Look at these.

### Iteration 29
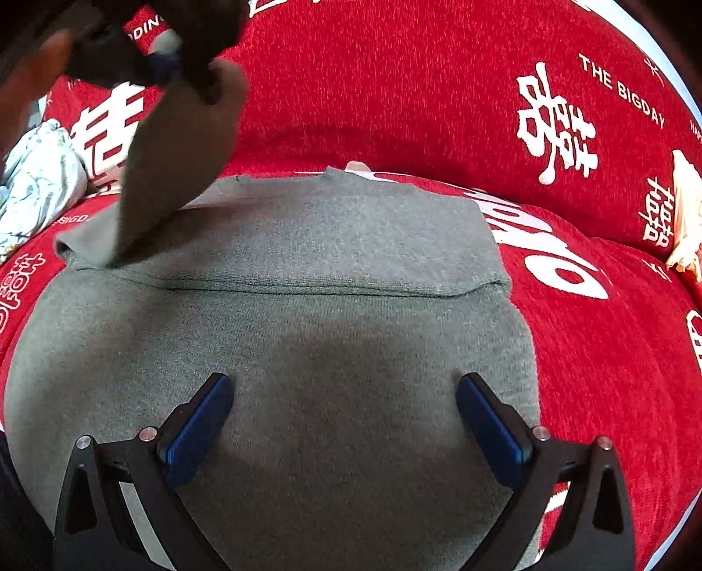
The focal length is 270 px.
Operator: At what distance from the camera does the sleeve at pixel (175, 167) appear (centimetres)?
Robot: 12.8 cm.
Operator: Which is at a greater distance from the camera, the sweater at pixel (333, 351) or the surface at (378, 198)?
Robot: The surface at (378, 198).
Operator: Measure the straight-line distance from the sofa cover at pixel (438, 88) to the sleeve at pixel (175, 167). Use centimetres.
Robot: 31.9 cm.
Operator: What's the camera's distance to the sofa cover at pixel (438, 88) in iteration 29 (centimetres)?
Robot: 25.2 cm.
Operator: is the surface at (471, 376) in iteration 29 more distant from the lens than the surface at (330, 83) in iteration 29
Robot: Nope.

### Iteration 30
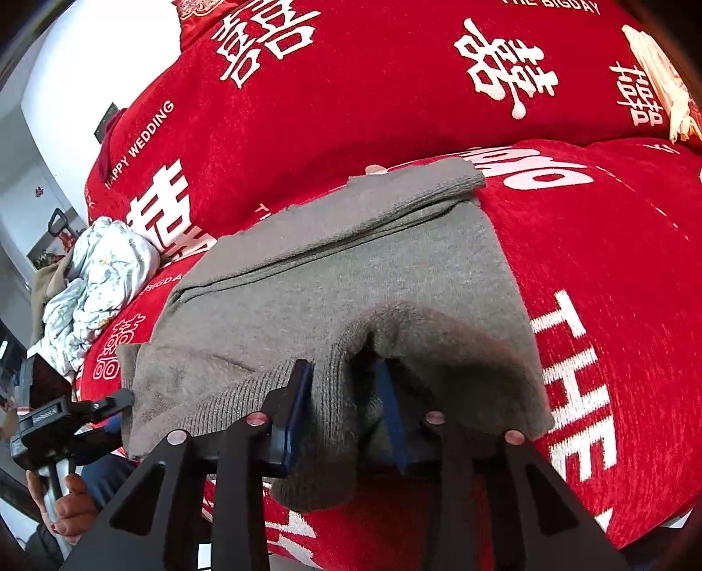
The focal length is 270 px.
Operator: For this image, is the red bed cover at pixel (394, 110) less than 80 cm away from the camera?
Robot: Yep.
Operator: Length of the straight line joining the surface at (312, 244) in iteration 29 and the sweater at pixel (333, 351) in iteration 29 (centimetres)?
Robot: 8.5 cm.
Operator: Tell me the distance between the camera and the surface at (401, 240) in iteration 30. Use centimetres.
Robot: 20.9 cm.

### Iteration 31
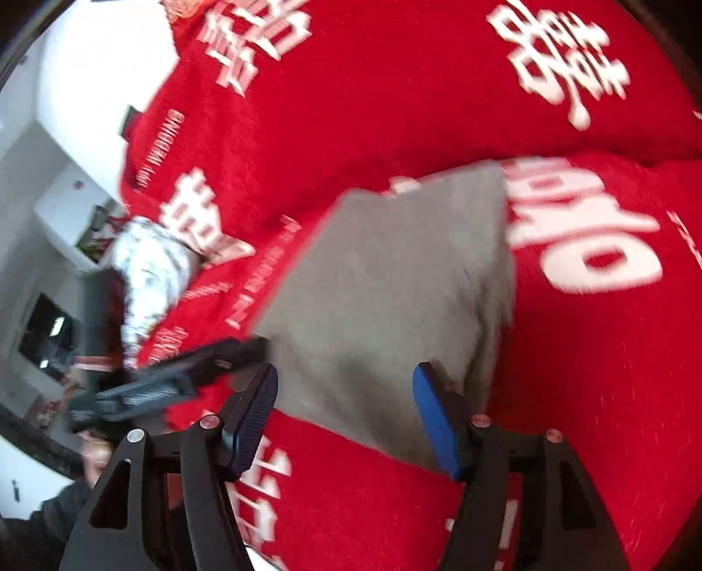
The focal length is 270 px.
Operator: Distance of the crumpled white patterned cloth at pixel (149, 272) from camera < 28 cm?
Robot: Nope.
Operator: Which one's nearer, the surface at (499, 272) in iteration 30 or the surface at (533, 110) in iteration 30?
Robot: The surface at (499, 272) in iteration 30.
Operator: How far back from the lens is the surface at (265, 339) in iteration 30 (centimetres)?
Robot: 19.8 cm.
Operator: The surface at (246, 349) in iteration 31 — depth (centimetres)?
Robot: 18.2 cm.
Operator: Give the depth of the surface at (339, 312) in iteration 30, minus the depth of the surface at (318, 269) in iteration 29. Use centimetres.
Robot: 2.4 cm.
